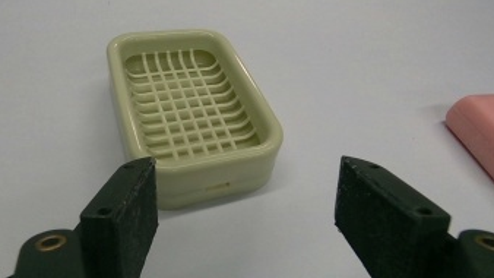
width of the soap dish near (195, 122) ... 8.5 cm
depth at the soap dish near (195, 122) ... 19.3 cm
